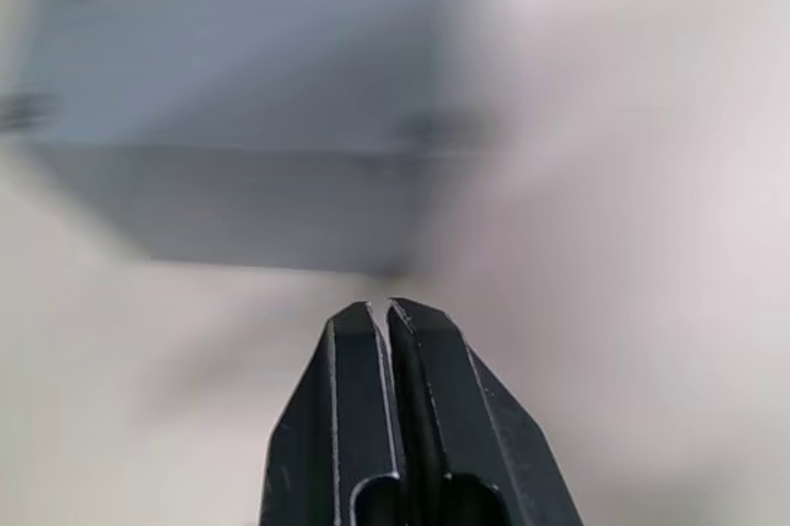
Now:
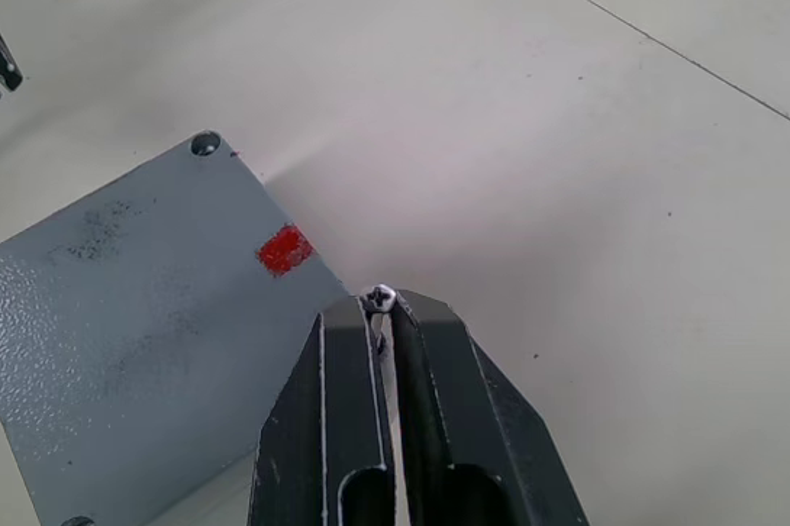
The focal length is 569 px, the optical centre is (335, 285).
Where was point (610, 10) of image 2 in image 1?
out of view
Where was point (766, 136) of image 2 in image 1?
out of view
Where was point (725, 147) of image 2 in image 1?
out of view
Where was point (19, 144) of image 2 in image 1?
out of view
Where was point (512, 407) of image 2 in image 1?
on the gripper
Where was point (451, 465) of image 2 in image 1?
on the gripper
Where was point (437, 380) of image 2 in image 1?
on the gripper
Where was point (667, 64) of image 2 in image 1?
out of view
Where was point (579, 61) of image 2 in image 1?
out of view
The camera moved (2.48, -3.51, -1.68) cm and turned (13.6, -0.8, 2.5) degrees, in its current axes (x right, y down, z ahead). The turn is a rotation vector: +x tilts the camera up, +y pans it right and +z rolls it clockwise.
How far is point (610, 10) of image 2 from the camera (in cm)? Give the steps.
Match in image 1: out of view, so can't triangulate
Estimated depth ~ 21.4 cm
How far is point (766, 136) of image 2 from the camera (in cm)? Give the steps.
Match in image 1: out of view, so can't triangulate
Estimated depth ~ 17.7 cm
